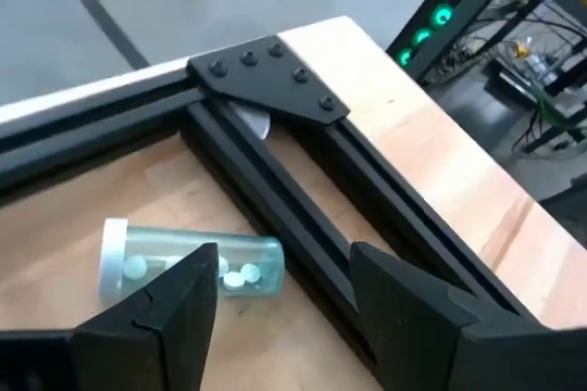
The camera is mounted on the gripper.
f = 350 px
In the photo, the teal bottle at <250, 264> is found to the left of the gripper.
The gripper's remaining advance to be level with the teal bottle at <250, 264> is 1.7 centimeters.
